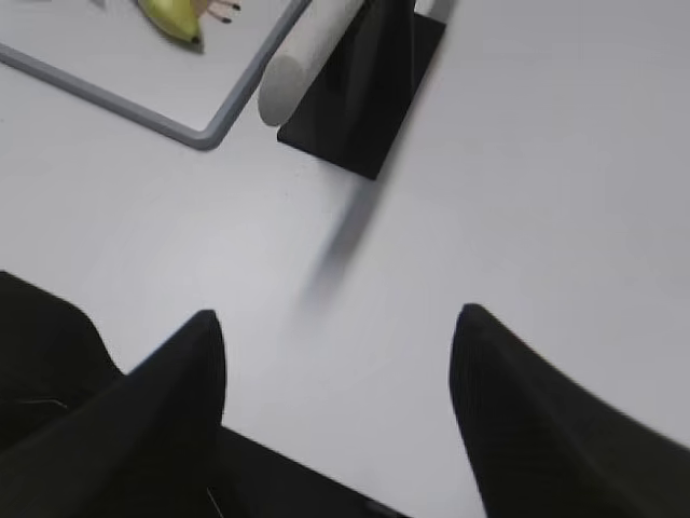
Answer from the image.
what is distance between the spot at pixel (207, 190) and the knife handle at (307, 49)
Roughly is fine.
Approximately 16 cm

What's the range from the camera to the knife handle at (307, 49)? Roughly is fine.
Approximately 22 cm

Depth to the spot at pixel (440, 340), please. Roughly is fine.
Approximately 33 cm

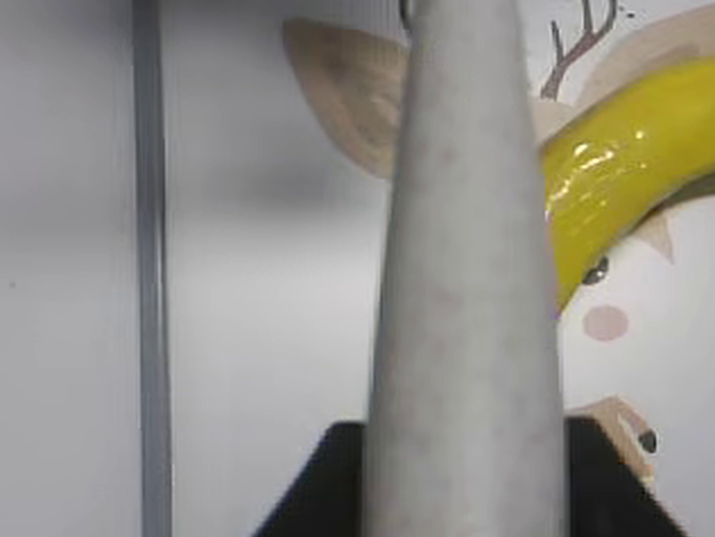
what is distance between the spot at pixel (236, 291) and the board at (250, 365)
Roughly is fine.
Approximately 2 cm

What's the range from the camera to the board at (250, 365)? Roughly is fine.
Approximately 33 cm

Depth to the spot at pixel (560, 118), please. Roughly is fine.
Approximately 34 cm

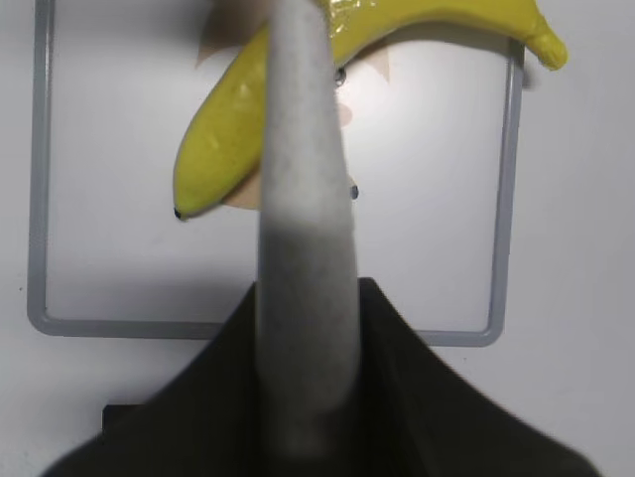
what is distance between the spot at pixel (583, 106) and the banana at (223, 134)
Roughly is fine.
Approximately 17 cm

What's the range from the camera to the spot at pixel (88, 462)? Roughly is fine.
Approximately 6 cm

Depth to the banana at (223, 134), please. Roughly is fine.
Approximately 20 cm

